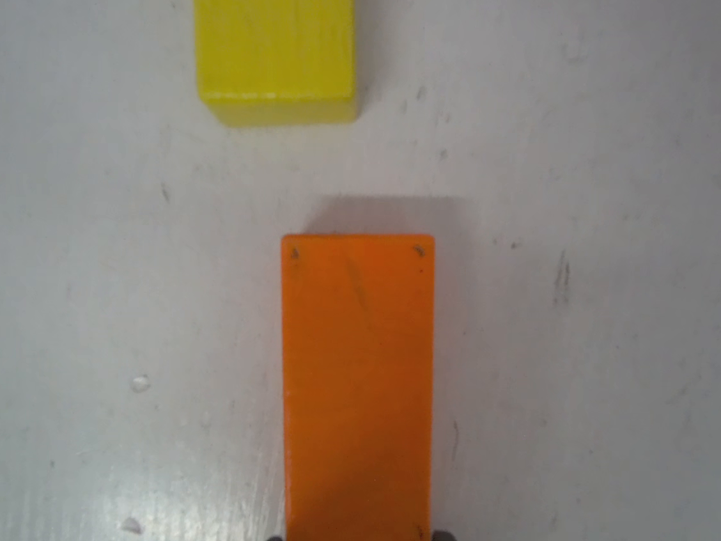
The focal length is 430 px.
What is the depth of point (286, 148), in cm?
8.7
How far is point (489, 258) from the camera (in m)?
0.089
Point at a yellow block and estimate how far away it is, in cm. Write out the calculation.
Pixel: (275, 18)
Endpoints: (194, 23), (355, 20)
Span in pixels = sqrt((355 - 194)**2 + (23 - 20)**2) = 161 px
Physical span ~ 2.7 cm
Distance from the camera = focal length * physical span / span in pixels = 430 * 2.7 / 161 = 7.2 cm
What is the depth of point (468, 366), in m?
0.091
